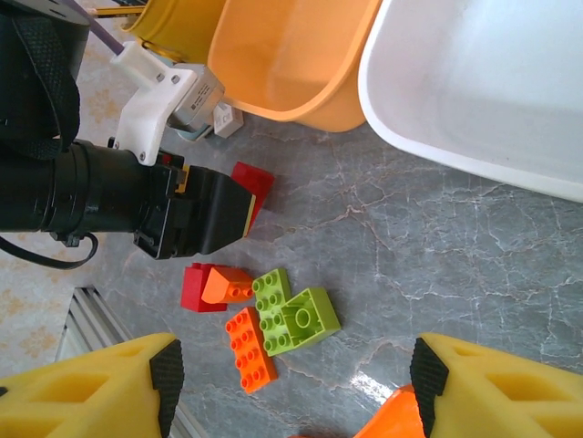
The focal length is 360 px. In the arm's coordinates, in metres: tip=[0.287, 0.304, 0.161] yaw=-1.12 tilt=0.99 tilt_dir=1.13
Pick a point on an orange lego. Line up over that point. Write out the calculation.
Orange lego: at (256, 367)
Where the gripper would land: (475, 327)
Gap right in the image ≈ -0.168 m
Gap up in the image ≈ -0.035 m
Image right, in the arm's axes = (cos(yaw), sin(yaw)) = (cos(-1.12), sin(-1.12)) = (0.436, -0.900)
Image up, in the arm's axes = (-sin(yaw), cos(yaw)) = (0.900, 0.436)
Move = gap right × image right + gap up × image up = -0.168 × (0.436, -0.900) + (-0.035) × (0.900, 0.436) = (-0.105, 0.136) m
New position = tip + move = (0.287, 0.304) + (-0.105, 0.136) = (0.182, 0.440) m
Distance to move = √((-0.105)² + 0.136²) = 0.172 m
Already lined up (within 0.02 m)? 0.172 ≥ 0.02, so no
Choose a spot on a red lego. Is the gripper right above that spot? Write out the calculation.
Red lego: at (197, 274)
Where the gripper would land: (475, 327)
Gap right in the image ≈ -0.224 m
Gap up in the image ≈ 0.042 m
Image right, in the arm's axes = (cos(yaw), sin(yaw)) = (cos(-1.12), sin(-1.12)) = (0.436, -0.900)
Image up, in the arm's axes = (-sin(yaw), cos(yaw)) = (0.900, 0.436)
Move = gap right × image right + gap up × image up = -0.224 × (0.436, -0.900) + 0.042 × (0.900, 0.436) = (-0.060, 0.220) m
New position = tip + move = (0.287, 0.304) + (-0.060, 0.220) = (0.227, 0.524) m
Distance to move = √((-0.060)² + 0.220²) = 0.228 m
Lined up (within 0.02 m)? 0.228 ≥ 0.02, so no
